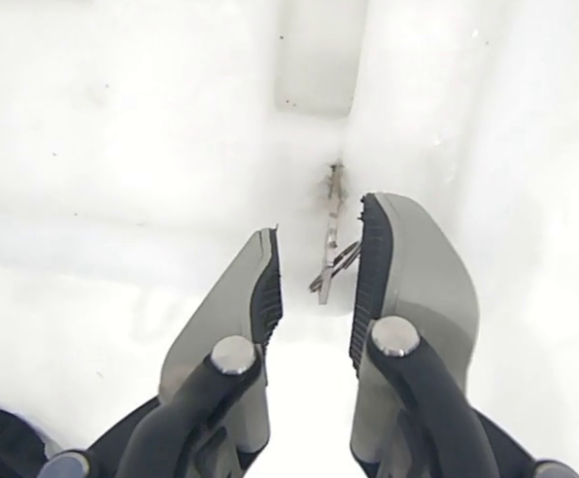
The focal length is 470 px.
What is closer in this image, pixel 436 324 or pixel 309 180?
pixel 436 324

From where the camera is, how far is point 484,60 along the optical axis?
114 millimetres

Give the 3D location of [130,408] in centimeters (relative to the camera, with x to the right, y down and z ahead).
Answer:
(-8.5, 9.0, 25.1)

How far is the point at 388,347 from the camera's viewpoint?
0.267 ft

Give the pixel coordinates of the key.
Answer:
(330, 252)

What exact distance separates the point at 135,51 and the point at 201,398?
0.096 metres

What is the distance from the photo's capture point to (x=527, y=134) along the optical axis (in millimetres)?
123

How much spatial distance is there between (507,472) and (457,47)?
97 mm

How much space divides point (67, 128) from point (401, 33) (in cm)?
10.0

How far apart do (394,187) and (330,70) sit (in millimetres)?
39

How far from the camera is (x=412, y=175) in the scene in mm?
135

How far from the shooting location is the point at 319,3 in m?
0.115

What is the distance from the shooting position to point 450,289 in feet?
0.302

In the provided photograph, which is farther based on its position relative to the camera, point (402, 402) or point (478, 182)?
point (478, 182)

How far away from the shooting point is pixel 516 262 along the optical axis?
0.177 m

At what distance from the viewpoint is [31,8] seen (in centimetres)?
12.6

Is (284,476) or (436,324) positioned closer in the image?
(436,324)

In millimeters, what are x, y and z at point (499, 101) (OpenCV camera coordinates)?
(55, -37, 118)
